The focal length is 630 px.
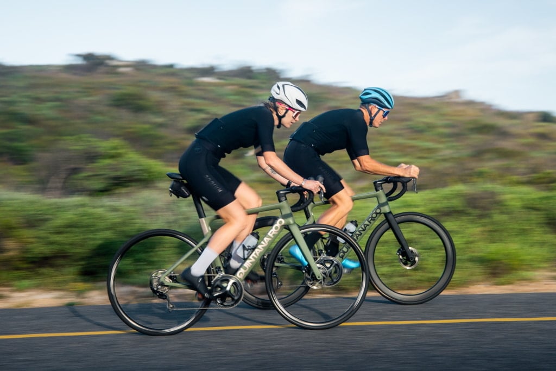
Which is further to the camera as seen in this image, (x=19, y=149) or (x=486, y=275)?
(x=19, y=149)

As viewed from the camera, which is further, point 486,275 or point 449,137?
point 449,137

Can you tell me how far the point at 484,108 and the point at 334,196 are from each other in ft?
68.8

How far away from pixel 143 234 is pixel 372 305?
2.42m

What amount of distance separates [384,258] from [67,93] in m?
19.0

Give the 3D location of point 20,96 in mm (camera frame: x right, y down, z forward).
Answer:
(-8665, -2983, 21359)

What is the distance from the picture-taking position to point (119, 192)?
38.9 ft

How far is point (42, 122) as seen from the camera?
1847cm

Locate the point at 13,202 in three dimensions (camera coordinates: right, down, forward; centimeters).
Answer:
(-344, 22, 825)

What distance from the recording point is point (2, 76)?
25.3 meters

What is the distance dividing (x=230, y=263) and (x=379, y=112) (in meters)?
2.15

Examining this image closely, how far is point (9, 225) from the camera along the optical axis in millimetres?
7758

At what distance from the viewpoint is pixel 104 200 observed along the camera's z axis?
8.87m

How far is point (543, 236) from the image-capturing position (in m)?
8.51

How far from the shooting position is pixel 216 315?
604 cm

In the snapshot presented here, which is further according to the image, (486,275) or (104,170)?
(104,170)

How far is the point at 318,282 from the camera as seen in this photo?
570 centimetres

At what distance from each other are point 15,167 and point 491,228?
11098mm

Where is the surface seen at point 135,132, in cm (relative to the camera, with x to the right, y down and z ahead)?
(-404, -151, 1795)

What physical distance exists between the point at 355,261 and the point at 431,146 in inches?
525

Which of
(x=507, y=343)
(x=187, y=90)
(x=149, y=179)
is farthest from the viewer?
(x=187, y=90)

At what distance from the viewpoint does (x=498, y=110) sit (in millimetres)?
25266

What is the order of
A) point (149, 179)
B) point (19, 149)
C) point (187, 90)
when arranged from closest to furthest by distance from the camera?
point (149, 179) → point (19, 149) → point (187, 90)
